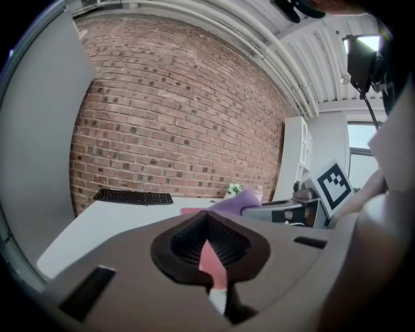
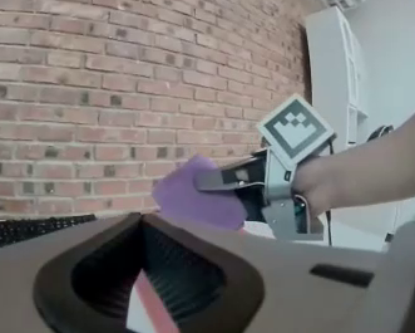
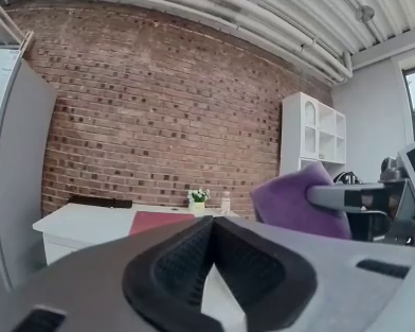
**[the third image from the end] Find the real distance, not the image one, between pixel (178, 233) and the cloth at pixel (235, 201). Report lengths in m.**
0.135 metres

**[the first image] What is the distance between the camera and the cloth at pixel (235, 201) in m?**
0.174 metres

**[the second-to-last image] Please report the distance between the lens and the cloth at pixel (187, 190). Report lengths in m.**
0.307 metres

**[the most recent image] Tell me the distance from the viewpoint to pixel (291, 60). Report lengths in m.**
1.635 metres

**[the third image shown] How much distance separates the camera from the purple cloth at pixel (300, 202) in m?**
0.215 metres

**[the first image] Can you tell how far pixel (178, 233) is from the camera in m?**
0.063 metres

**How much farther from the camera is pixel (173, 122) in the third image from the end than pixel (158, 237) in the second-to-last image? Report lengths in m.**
0.518 metres

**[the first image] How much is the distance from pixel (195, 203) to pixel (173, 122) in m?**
0.573 metres

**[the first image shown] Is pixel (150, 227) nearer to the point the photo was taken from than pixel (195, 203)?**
yes

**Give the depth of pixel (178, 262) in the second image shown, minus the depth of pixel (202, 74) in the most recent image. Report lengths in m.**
-1.222 metres

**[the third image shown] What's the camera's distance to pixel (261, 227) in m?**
0.097 metres

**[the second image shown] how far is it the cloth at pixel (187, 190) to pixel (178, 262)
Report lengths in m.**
0.222 metres

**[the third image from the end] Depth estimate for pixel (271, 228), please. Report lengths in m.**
0.062 metres

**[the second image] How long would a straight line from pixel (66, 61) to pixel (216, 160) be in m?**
0.703 metres

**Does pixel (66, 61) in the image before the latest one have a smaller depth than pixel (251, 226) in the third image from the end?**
no

